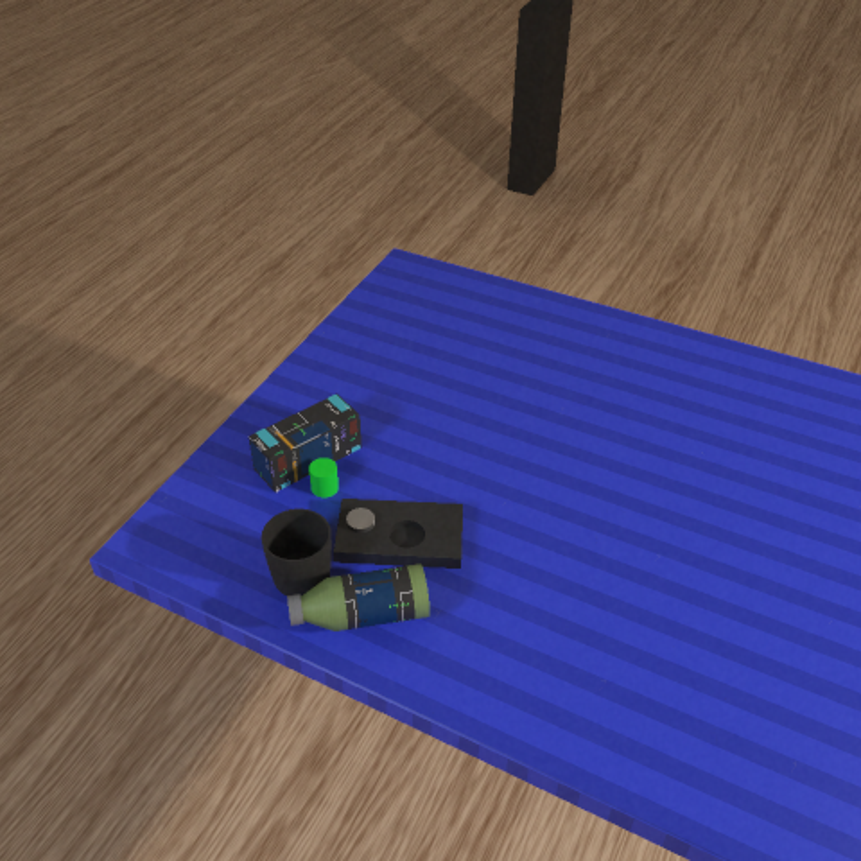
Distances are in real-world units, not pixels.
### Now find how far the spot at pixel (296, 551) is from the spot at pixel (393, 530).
about 10.9 centimetres

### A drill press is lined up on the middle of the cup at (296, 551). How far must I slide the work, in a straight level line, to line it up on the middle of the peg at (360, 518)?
about 8.7 centimetres

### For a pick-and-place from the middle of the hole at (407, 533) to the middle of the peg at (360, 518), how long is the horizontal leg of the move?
about 5.4 centimetres

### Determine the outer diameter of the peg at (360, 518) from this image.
about 3.1 centimetres

